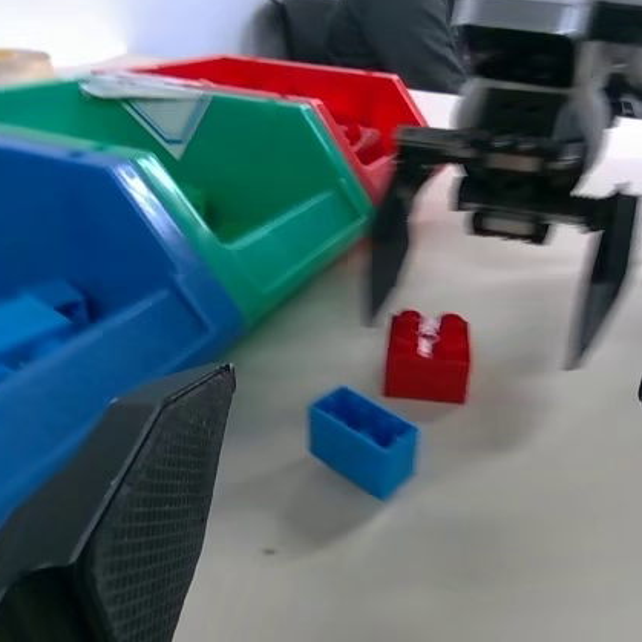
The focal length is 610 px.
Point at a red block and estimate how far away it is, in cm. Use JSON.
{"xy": [429, 351], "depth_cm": 21.6}
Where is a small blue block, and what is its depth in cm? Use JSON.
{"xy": [357, 438], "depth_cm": 17.1}
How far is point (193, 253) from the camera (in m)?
0.192
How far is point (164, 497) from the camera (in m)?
0.071
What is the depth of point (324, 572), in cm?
15.7
